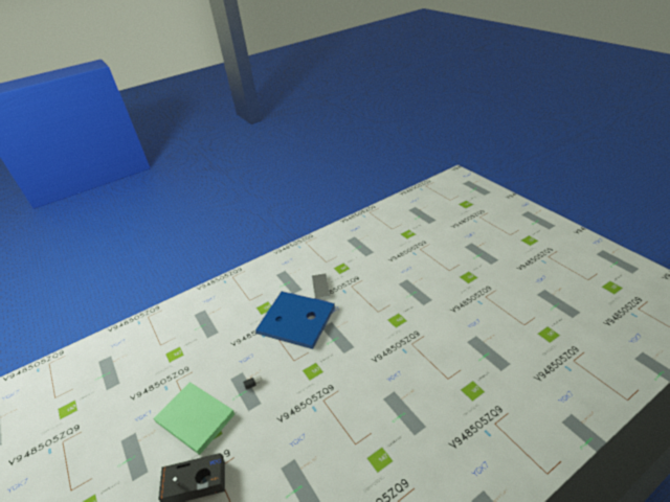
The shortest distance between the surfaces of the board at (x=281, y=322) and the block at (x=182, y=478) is 27.3 cm.
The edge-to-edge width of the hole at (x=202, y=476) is 2.7 cm.
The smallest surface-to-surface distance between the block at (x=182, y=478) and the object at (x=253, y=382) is 14.2 cm.
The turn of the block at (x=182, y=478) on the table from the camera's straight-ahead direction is 83°.
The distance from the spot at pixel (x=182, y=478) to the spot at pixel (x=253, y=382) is 21.3 cm.
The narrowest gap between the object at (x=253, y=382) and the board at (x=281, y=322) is 9.9 cm.
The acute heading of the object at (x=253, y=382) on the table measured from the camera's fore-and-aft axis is 68°.
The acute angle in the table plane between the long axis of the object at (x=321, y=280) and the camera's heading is 4°.
